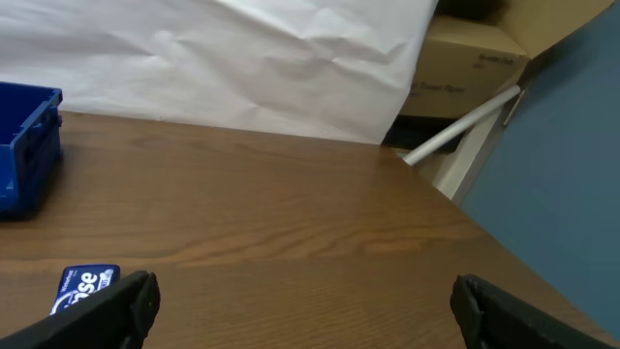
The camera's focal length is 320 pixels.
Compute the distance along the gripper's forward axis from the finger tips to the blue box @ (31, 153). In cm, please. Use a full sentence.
The remaining forward travel before the fingers are even with the blue box @ (31, 153) is 20.6 centimeters.

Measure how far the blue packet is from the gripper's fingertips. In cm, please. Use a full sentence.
Distance from the claw tips to the blue packet is estimated at 23.4 centimeters.

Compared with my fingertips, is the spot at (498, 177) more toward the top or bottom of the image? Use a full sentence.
The spot at (498, 177) is nearer the top of the image than the fingertips.

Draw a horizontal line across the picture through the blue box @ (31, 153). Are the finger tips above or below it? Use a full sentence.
The finger tips appear below the blue box @ (31, 153) in the picture.

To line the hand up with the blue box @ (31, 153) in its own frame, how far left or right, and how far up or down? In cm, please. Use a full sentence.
To line the gripper up with the blue box @ (31, 153) in its own frame, it should move 27.7 centimeters to the left and 5.2 centimeters down.

